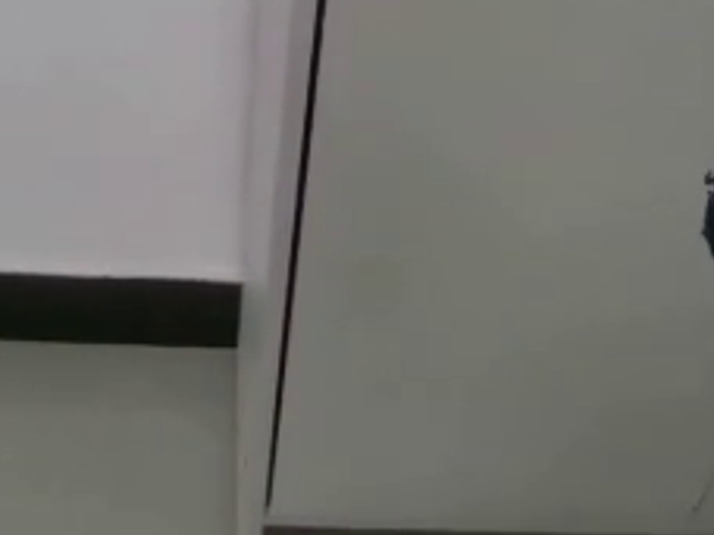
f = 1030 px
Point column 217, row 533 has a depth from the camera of 0.634 m.
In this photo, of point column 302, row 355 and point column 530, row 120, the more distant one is point column 302, row 355.
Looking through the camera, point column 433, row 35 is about 0.358 m away.
